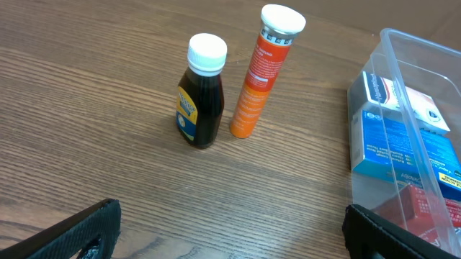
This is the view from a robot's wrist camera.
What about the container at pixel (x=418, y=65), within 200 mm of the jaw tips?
No
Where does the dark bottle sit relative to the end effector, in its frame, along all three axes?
25 mm to the left, 10 mm up, 120 mm forward
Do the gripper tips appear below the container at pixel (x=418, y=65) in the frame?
Yes
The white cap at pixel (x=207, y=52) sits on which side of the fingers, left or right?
Left
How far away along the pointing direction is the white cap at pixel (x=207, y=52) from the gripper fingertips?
Approximately 109 mm
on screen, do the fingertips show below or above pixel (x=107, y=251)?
Above
